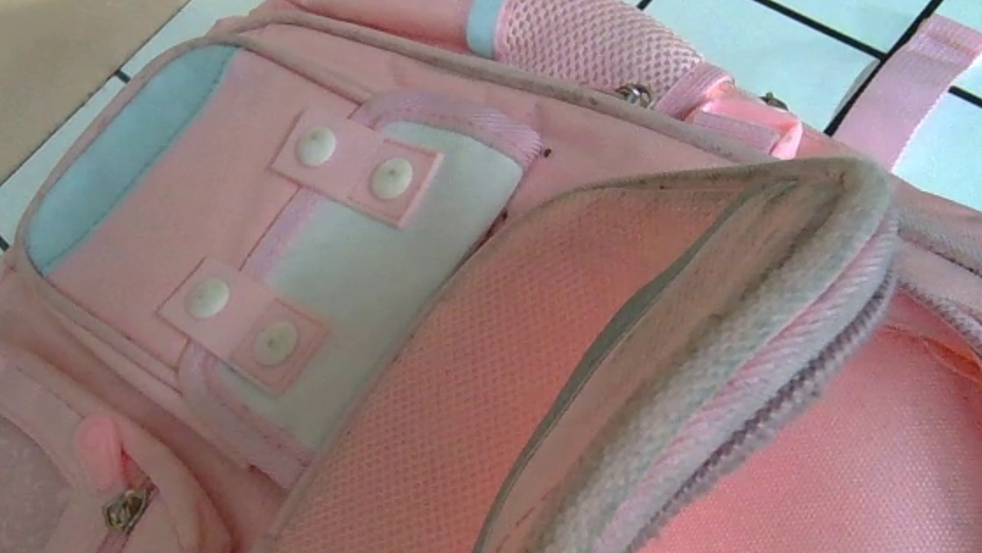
less depth (the metal zipper slider seen at column 127, row 508 vs the pink strap seen at column 905, row 88): The metal zipper slider.
dist the pink buckle seen at column 220, row 308 to the pink strap seen at column 905, row 88: 27.5cm.
3D distance between the bag seen at column 235, row 460 and the metal zipper slider seen at column 127, row 508: 3.5cm.
